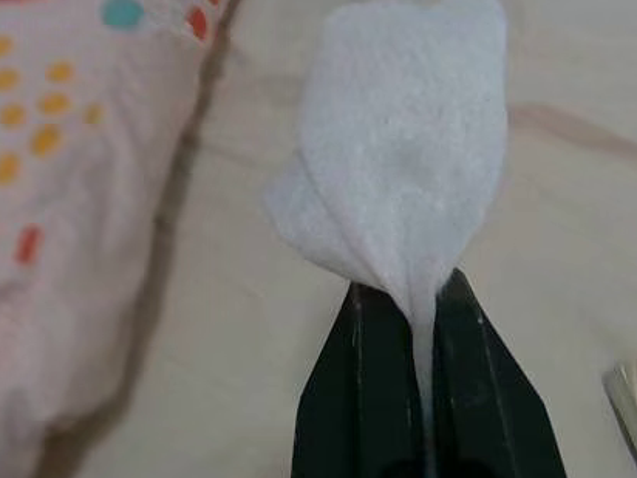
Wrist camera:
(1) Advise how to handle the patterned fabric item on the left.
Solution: Grasp a loose fold gently.
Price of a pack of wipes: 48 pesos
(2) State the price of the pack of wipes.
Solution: 48 pesos
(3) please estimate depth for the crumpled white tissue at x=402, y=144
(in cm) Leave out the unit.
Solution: 9.5
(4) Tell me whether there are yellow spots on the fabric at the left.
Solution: Yes, there are yellow spots.
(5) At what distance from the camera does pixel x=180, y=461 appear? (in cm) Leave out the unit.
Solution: 33.1
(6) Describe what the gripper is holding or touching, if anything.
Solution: The gripper is pinching a soft white tissue or cloth between its dark fingers.
